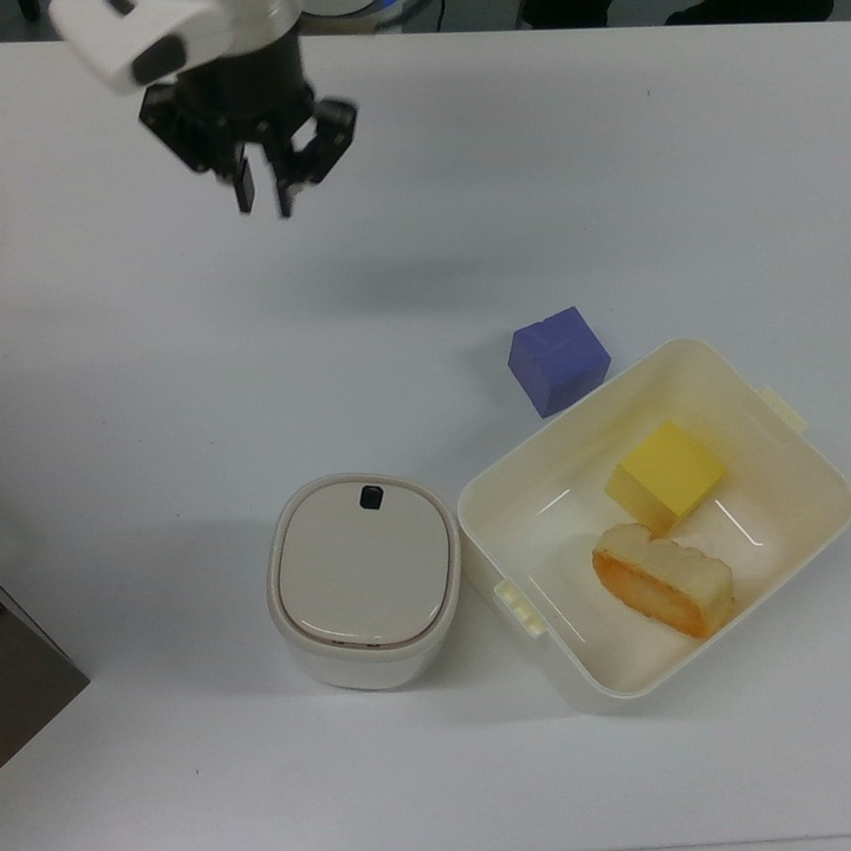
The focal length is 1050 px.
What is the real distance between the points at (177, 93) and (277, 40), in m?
0.090
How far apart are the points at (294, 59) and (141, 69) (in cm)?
10.2
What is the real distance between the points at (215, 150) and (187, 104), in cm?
3.6
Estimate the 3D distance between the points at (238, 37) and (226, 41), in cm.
0.7
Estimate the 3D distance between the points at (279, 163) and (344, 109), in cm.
5.4
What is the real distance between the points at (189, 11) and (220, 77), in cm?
6.0
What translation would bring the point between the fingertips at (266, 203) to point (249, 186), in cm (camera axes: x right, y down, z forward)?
-1.0, -1.0, -0.9
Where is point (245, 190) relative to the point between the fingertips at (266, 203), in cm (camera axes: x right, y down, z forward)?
-1.2, -0.5, -1.8
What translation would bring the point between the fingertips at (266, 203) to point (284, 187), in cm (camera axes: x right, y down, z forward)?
1.6, -0.4, -3.1
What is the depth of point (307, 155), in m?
0.679
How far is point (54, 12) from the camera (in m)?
0.528
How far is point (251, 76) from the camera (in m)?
0.570
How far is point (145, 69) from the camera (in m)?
0.523
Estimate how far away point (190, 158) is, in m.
0.674
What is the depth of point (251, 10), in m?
0.523
